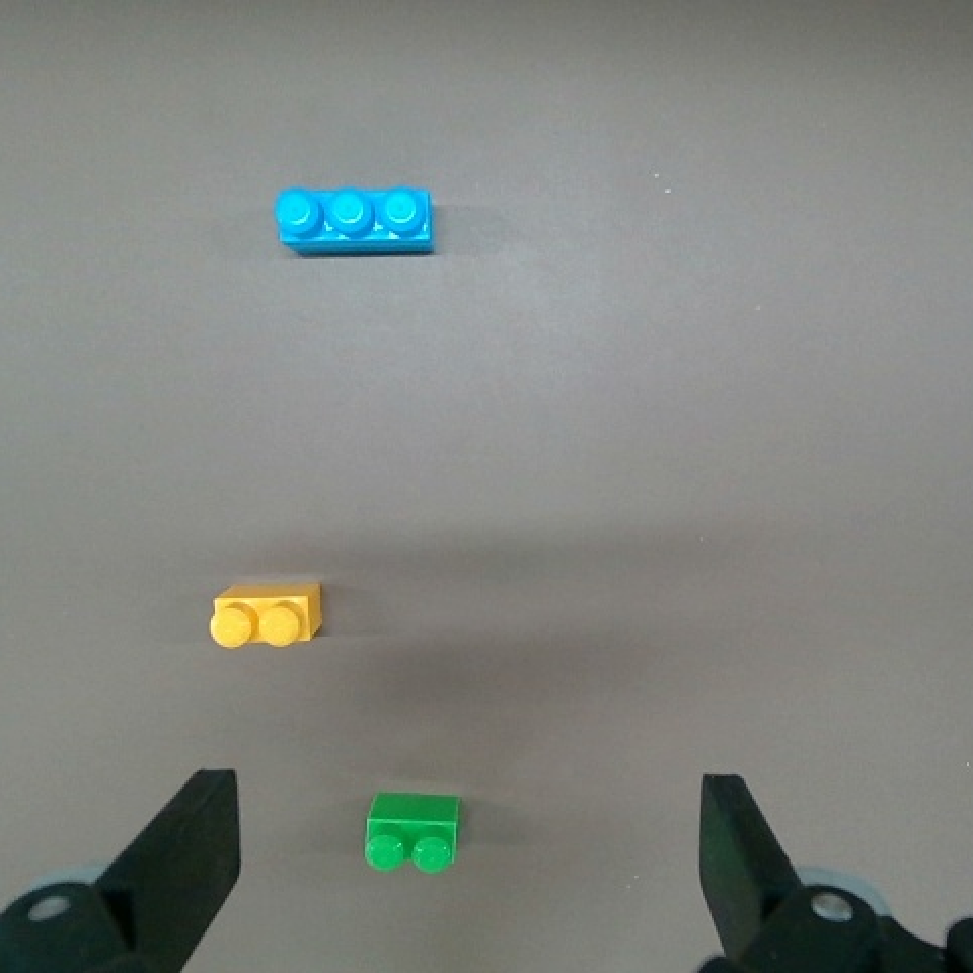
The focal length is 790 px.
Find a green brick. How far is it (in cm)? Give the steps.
Pixel: (412, 830)
Edges: (365, 830), (458, 834)
Size in pixels = √((458 − 365)² + (834 − 830)²) = 93 px
True size ≈ 6.5 cm
Depth = focal length × true size / size in pixels = 790 × 6.5 / 93 = 55.2 cm
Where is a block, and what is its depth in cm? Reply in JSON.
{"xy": [266, 615], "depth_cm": 50.6}
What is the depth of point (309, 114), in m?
0.517
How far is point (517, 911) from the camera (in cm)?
60.6
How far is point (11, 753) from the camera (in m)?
0.572
